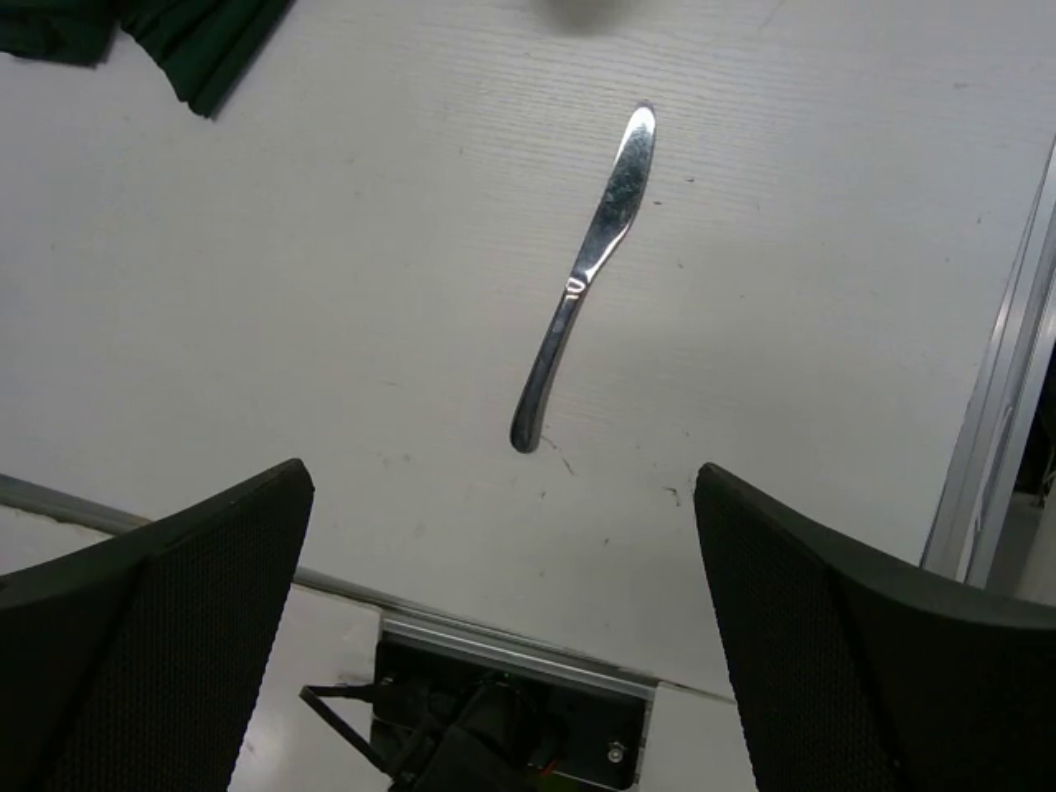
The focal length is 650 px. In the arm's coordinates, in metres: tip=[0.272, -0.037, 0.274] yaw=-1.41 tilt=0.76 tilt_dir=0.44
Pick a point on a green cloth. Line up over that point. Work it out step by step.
Green cloth: pixel (203, 42)
Spot straight below the gripper: (624, 368)
Gap right in the picture: about -0.285 m
Gap up in the picture: about 0.209 m
Picture right, in the arm's axes = (cos(yaw), sin(yaw)) = (cos(-1.41), sin(-1.41)) = (0.160, -0.987)
Picture up, in the arm's axes = (-sin(yaw), cos(yaw)) = (0.987, 0.160)
Move = gap right * picture right + gap up * picture up = -0.285 * (0.160, -0.987) + 0.209 * (0.987, 0.160) = (0.161, 0.315) m
New position = tip + move = (0.272, -0.037) + (0.161, 0.315) = (0.433, 0.278) m
Length of the move = sqrt(0.161^2 + 0.315^2) = 0.354 m
Lined up before moving (within 0.02 m)? 0.354 >= 0.02, so no
